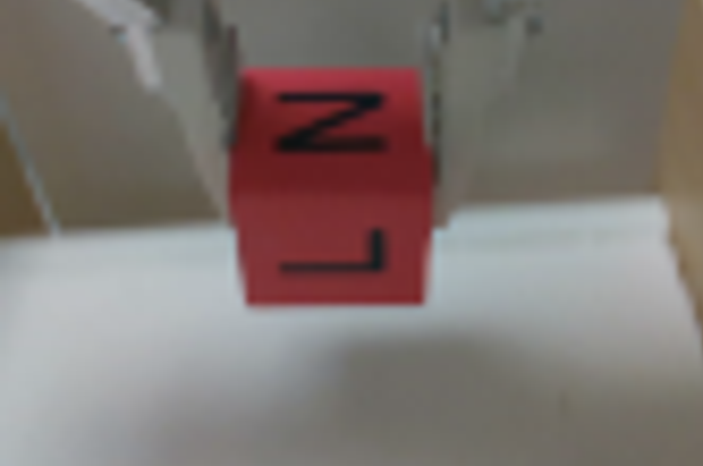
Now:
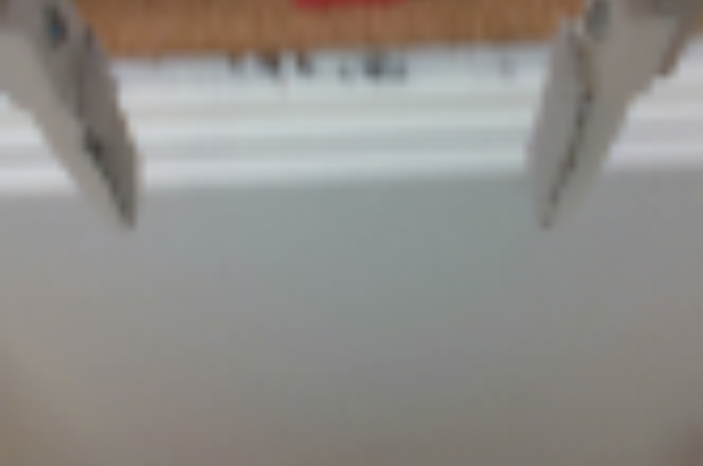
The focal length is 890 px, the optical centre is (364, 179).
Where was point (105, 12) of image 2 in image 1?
out of view
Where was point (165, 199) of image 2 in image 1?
out of view
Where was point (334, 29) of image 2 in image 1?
out of view
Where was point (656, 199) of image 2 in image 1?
out of view
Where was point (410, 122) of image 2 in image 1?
out of view
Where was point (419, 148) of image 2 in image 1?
out of view
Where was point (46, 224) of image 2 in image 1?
out of view
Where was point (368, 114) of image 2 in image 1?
out of view
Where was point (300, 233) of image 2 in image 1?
out of view
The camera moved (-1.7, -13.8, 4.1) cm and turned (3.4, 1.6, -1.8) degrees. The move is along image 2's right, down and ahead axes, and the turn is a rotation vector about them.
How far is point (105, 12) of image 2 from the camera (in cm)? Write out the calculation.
In image 1: out of view, so can't triangulate
Depth by eye ~ 28.1 cm
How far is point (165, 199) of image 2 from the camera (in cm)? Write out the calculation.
In image 1: out of view, so can't triangulate
Depth by eye ~ 23.6 cm
